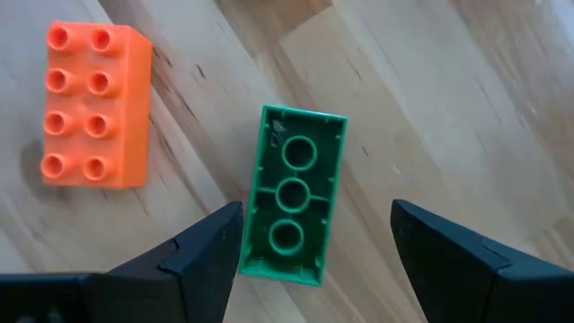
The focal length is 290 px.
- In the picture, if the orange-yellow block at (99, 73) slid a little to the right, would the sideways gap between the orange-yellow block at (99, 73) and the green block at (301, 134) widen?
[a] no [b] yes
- [a]
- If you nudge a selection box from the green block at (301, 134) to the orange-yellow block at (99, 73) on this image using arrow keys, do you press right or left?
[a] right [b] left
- [b]
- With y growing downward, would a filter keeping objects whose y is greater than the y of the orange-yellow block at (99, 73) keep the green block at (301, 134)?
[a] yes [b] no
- [a]
